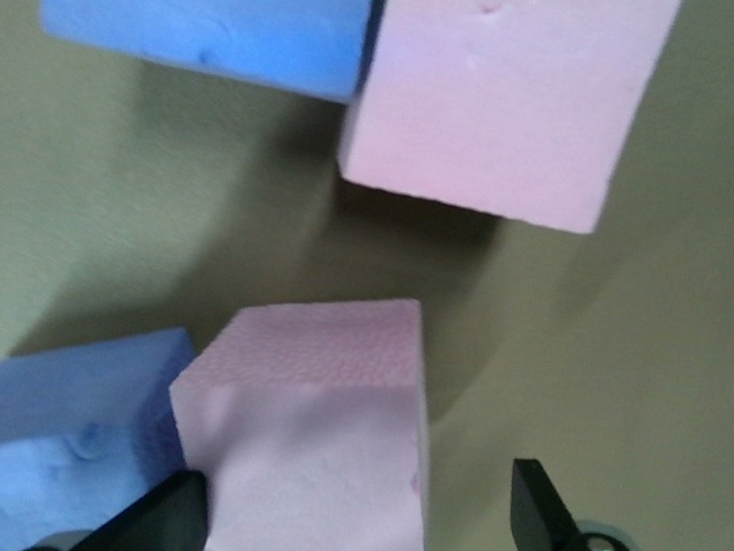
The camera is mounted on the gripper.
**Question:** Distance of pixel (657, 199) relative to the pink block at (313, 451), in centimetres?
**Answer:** around 14.6 centimetres

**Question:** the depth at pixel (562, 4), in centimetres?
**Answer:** around 10.4 centimetres

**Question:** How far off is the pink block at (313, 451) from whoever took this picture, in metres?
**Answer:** around 0.131 metres

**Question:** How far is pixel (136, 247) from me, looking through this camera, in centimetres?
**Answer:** around 17.3 centimetres

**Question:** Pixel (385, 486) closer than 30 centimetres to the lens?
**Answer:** yes

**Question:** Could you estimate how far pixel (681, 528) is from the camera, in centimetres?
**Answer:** around 23.2 centimetres

